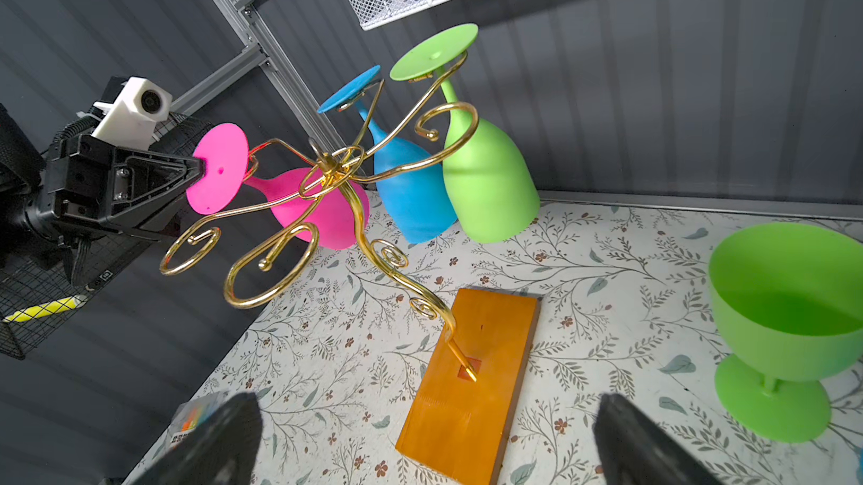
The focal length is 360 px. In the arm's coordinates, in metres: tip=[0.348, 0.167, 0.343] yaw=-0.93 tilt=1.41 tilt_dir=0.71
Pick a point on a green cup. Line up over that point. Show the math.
Green cup: pixel (803, 292)
Going straight down, the gripper lands: below the image
Error right in the image ≈ 0.210 m
Error up in the image ≈ 0.128 m
Image right, in the arm's axes = (cos(yaw), sin(yaw)) = (cos(-0.93), sin(-0.93)) = (0.598, -0.802)
Image up, in the arm's axes = (-sin(yaw), cos(yaw)) = (0.802, 0.598)
Move = error right × image right + error up × image up = 0.210 × (0.598, -0.802) + 0.128 × (0.802, 0.598) = (0.228, -0.092) m
Target = tip + move = (0.348, 0.167) + (0.228, -0.092) = (0.576, 0.075) m
Length of the move = √(0.228² + (-0.092)²) = 0.246 m
Lined up to begin with (within 0.02 m)? 0.246 ≥ 0.02, so no
